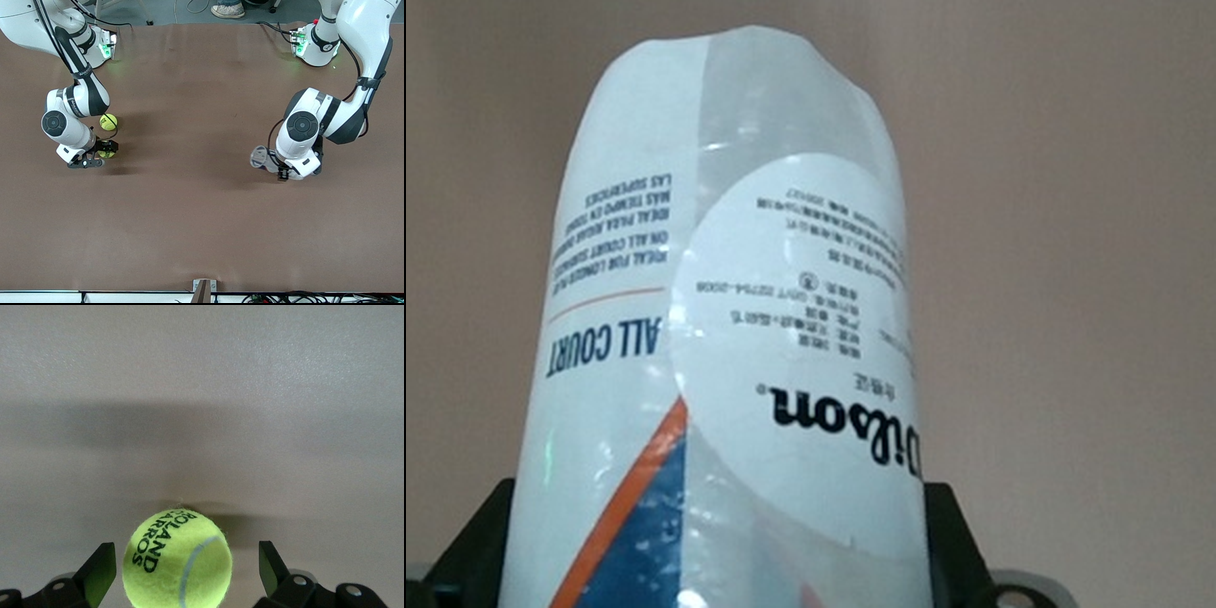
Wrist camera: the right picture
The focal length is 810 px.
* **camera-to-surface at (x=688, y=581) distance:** 4.1 in.
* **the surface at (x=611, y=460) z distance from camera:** 4.5 in.
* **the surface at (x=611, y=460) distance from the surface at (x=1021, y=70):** 8.4 in.
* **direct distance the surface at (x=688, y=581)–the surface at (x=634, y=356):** 1.3 in.
